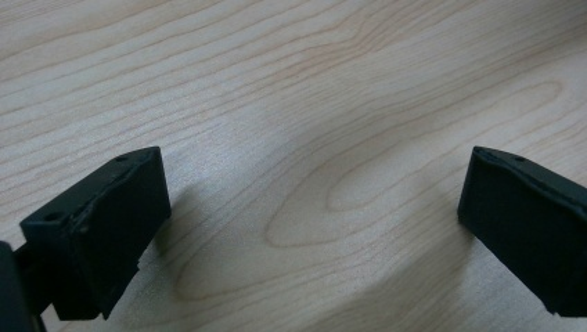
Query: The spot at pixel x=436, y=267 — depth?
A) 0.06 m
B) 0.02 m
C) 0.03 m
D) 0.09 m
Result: D
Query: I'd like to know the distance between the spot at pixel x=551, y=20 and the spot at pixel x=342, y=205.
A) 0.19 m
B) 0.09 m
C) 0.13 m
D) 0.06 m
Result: C
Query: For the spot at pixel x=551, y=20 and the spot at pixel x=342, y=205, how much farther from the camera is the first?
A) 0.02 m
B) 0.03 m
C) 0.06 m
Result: B
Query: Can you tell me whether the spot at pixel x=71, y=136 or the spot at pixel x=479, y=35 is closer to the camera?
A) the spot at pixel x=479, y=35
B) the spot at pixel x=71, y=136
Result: B
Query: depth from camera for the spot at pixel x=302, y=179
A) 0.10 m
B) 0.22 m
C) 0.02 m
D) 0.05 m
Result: A
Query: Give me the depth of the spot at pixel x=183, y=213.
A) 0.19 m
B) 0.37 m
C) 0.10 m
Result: C
